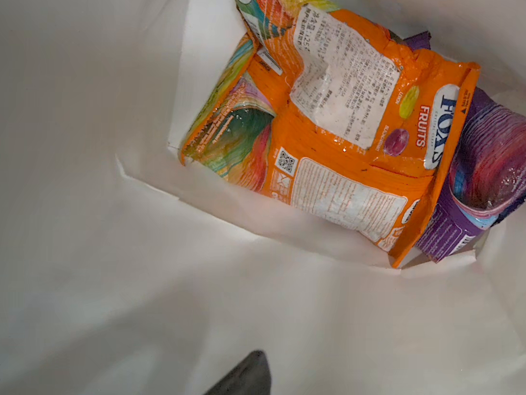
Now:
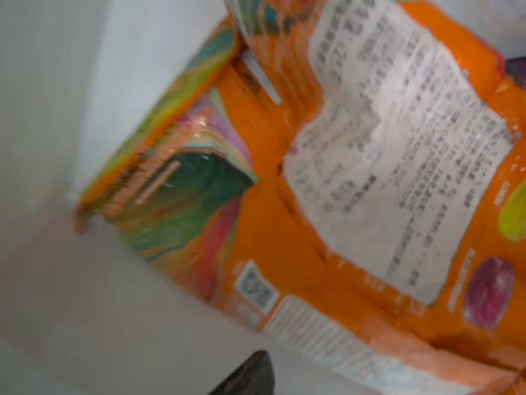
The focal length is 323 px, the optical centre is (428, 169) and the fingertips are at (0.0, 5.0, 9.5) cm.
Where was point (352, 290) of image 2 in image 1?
[330, 146]
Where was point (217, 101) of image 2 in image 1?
[249, 79]
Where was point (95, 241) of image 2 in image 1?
[190, 173]
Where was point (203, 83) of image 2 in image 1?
[241, 70]
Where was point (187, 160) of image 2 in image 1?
[237, 114]
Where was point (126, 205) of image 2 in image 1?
[207, 144]
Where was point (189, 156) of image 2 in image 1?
[237, 112]
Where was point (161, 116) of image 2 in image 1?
[220, 91]
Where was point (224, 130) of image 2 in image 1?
[255, 93]
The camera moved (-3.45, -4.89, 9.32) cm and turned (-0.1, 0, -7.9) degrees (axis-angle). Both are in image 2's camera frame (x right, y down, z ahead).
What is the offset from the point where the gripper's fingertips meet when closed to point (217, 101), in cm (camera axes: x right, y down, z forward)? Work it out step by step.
Match in image 1: (249, 79)
Lens distortion: small, but non-square pixels can throw off triangulation
Depth by eye ≈ 11.1 cm
Right of the camera = (x - centre x) · depth / focal length = (217 - 428) · 11.1 / 323 = -7.3 cm
Down from the camera = (y - centre y) · depth / focal length = (101 - 169) · 11.1 / 323 = -2.3 cm
Offset = (right, down, depth) - fingertips = (-7.3, -2.3, 11.1) - (0.0, 5.0, 9.5) = (-7.3, -7.3, 1.6) cm
Between the fingers? no
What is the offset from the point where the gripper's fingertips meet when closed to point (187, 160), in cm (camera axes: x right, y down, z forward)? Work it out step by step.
Match in image 1: (237, 114)
Lens distortion: small
With the camera's turn undone = (237, 114) rotated by (0.1, 0, 7.9) degrees = (246, 88)
Shift in y = 88 - 160 = -72 px
Pixels from centre = 88 - 169 = -81 px
Depth = (focal length · move down - pixels from centre · move ahead) / shift = (323 · (-4.89) - (-81) · 9.32) / (-72) = (-1579.47 - (-754.92)) / (-72) = -824.55 / (-72) = 11.5 cm
Right of the camera = (x - centre x) · depth / focal length = (187 - 428) · 11.5 / 323 = -8.6 cm
Down from the camera = (y - centre y) · depth / focal length = (160 - 169) · 11.5 / 323 = -0.3 cm
Offset = (right, down, depth) - fingertips = (-8.6, -0.3, 11.5) - (0.0, 5.0, 9.5) = (-8.6, -5.3, 2.0) cm
Between the fingers? no
